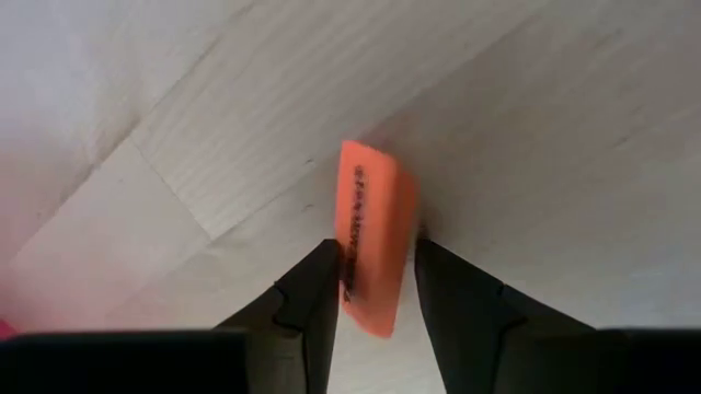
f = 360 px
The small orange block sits 0.014 m from the gripper's fingertips.
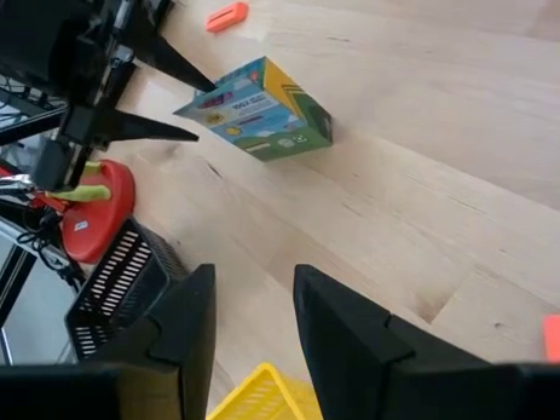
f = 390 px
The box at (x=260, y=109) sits 0.203 m from the gripper's fingertips.
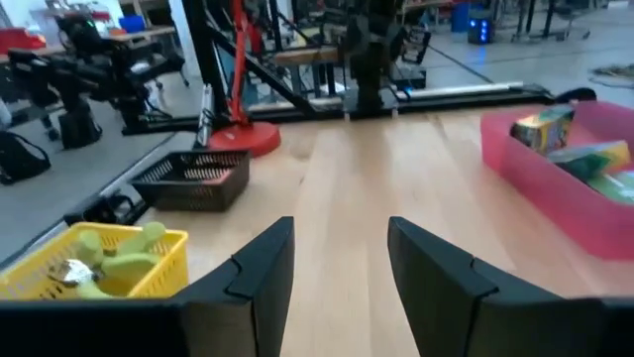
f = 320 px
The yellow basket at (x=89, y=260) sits 0.329 m from the gripper's fingertips.
